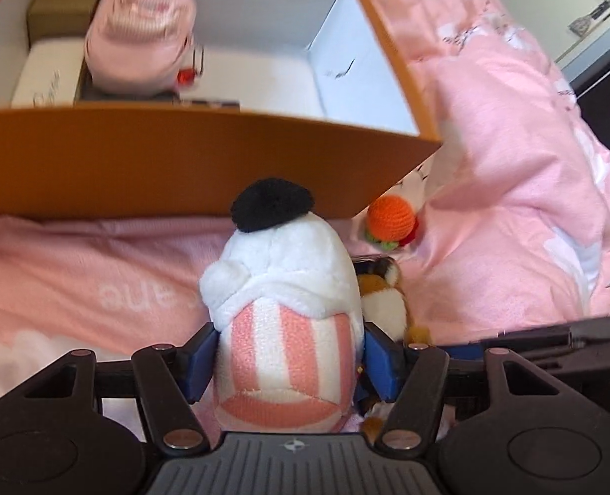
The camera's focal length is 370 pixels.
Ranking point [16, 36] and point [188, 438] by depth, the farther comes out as point [16, 36].
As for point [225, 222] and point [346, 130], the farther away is point [225, 222].
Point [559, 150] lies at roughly 12.7 inches from the camera.
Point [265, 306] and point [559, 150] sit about 14.5 inches from each other.
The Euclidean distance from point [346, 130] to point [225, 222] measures 4.5 inches.
